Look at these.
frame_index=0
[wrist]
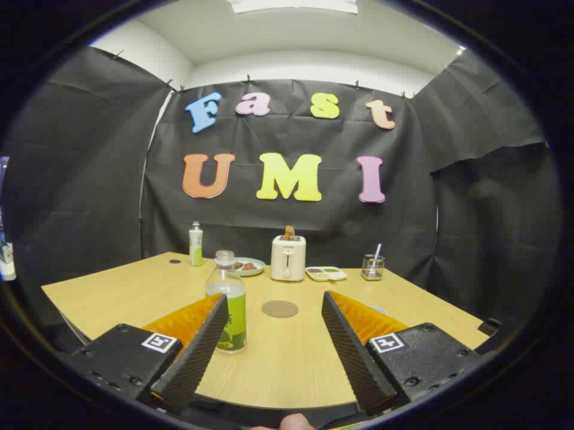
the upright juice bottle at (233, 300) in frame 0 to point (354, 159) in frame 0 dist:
1005 mm.
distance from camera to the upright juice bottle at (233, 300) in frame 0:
226 mm.
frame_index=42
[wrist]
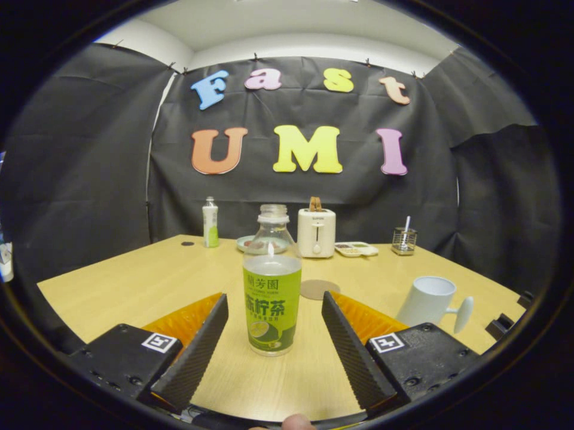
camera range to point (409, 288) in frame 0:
519 mm.
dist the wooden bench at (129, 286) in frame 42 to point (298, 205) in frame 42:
766 mm.
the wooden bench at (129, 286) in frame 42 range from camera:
286 mm.
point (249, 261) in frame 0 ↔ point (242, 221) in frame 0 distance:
244 mm.
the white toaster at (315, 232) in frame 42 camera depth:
598 mm.
